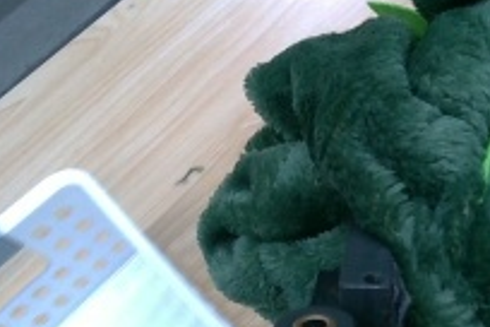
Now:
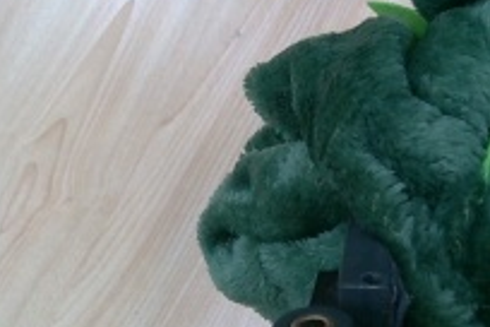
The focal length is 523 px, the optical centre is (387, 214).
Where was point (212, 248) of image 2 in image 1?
on the gripper
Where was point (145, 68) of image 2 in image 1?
hidden
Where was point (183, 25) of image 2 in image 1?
out of view
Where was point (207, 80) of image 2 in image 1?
hidden
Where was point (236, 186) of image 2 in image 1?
on the gripper
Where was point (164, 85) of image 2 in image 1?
hidden
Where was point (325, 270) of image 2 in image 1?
on the gripper
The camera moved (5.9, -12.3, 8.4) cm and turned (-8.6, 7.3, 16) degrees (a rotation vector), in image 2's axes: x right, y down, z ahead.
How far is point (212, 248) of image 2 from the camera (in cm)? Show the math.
In image 1: it moves with the camera, so can't triangulate
Depth ≈ 12.1 cm
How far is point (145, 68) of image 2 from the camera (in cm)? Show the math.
In image 1: hidden, so can't triangulate
Depth ≈ 25.6 cm
